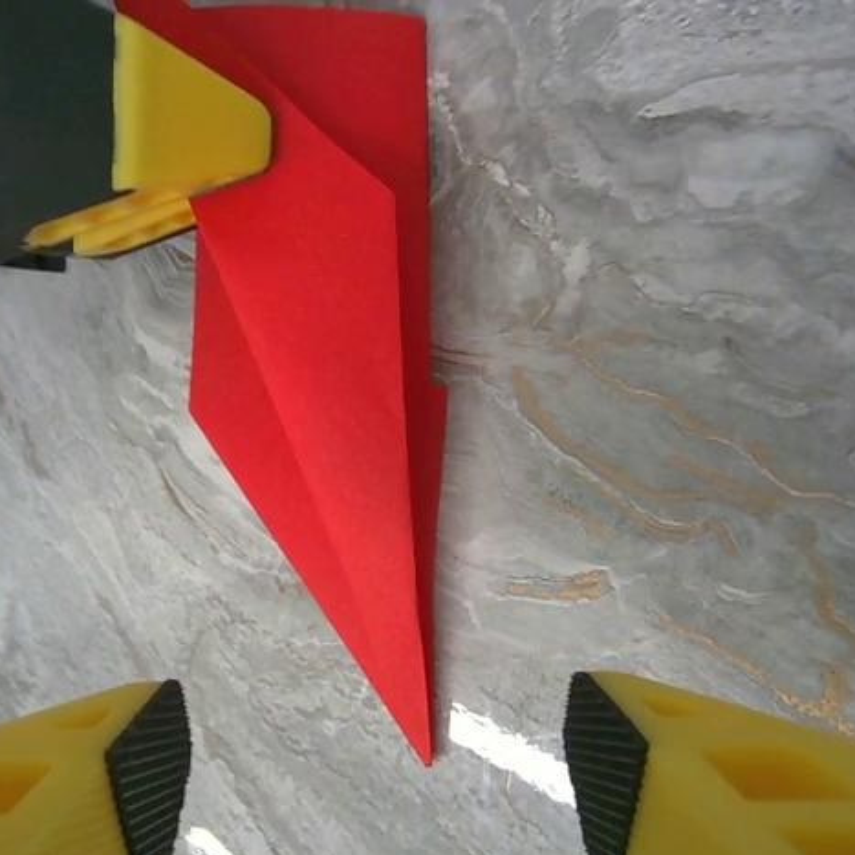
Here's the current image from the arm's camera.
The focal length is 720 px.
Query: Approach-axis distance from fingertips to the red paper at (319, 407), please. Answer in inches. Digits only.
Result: 3.4
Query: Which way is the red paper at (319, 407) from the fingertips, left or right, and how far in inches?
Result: left: 0.5
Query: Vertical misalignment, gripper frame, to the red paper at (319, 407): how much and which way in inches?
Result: up: 0.3
